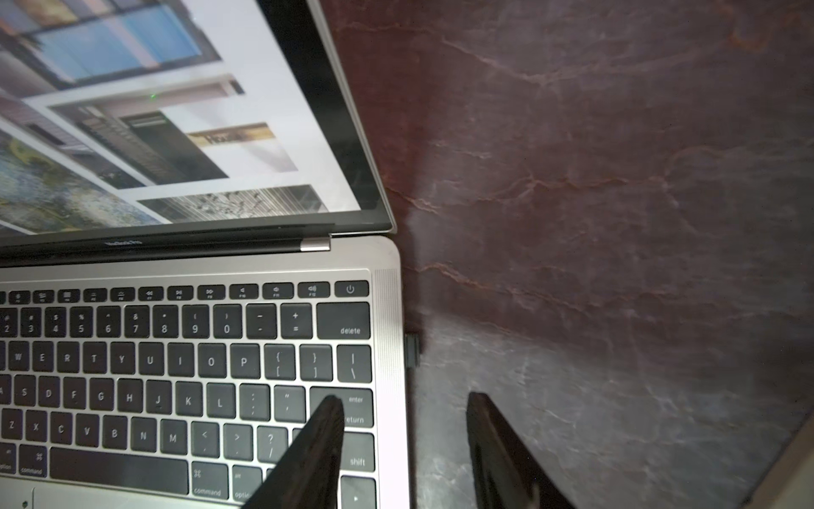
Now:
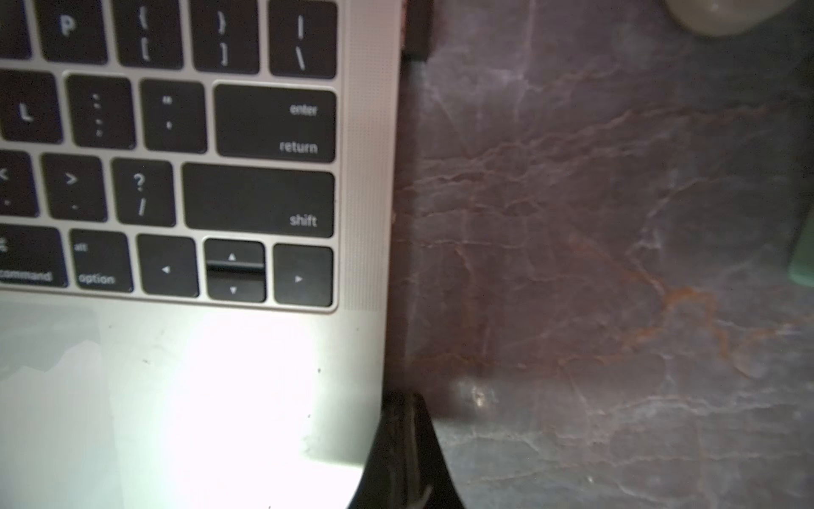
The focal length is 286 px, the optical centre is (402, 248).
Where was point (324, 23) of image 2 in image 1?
moved
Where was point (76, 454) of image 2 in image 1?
out of view
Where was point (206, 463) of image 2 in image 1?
out of view
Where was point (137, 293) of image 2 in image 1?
out of view
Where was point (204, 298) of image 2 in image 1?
out of view
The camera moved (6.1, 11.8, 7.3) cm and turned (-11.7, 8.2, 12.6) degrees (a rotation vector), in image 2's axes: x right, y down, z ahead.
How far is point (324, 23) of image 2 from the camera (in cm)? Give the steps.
In image 1: it moved, so can't triangulate
Depth ≈ 6.8 cm
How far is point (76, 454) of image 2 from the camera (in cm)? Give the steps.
In image 1: out of view, so can't triangulate
Depth ≈ 9.1 cm
